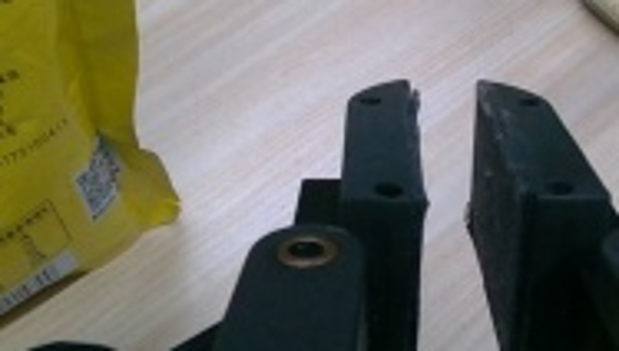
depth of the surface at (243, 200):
0.206 meters
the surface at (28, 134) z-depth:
0.136 meters
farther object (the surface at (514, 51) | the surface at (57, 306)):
The surface at (514, 51)
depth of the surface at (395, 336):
0.085 meters
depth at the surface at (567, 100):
0.228 meters
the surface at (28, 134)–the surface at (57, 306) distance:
0.067 meters
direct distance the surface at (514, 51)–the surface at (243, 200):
0.107 meters
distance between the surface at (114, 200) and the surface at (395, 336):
0.102 meters
